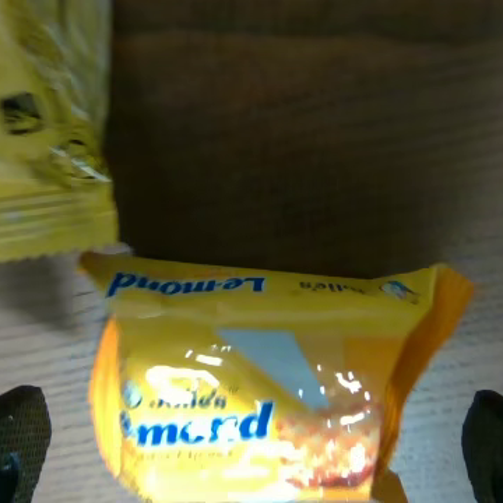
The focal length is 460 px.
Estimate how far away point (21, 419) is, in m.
0.09
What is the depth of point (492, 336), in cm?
11.3
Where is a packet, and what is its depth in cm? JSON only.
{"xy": [260, 363], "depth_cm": 8.6}
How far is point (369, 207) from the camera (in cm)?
10.0
